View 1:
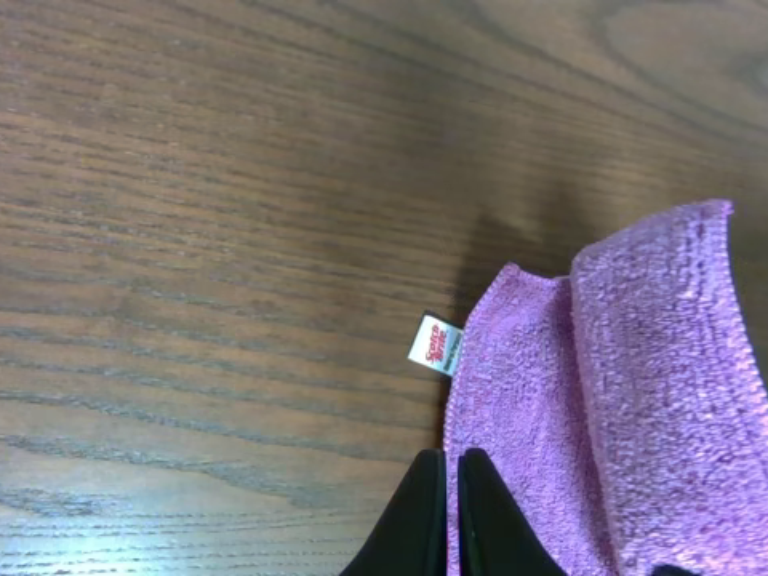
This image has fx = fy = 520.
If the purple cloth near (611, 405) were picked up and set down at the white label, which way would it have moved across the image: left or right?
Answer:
left
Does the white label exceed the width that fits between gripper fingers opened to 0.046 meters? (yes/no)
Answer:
no
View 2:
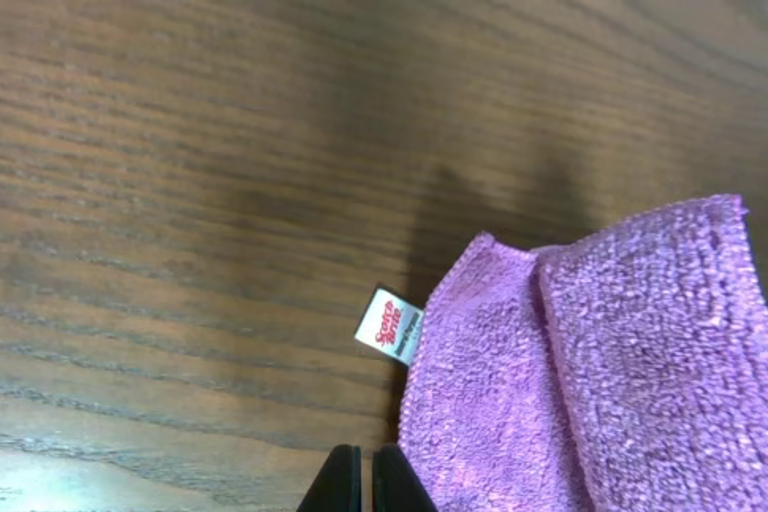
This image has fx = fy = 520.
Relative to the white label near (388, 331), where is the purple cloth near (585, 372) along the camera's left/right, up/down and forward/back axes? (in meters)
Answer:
0.054 meters right, 0.008 meters down and 0.044 meters back
